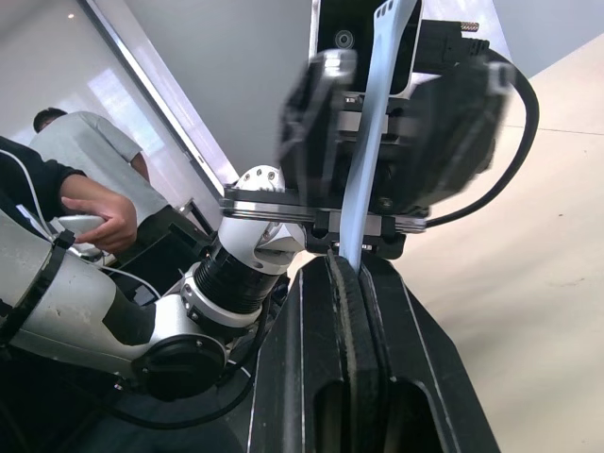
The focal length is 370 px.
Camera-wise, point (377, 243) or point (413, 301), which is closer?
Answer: point (413, 301)
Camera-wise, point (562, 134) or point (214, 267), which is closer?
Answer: point (214, 267)
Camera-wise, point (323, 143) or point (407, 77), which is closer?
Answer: point (323, 143)
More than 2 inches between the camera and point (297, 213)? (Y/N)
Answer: Y
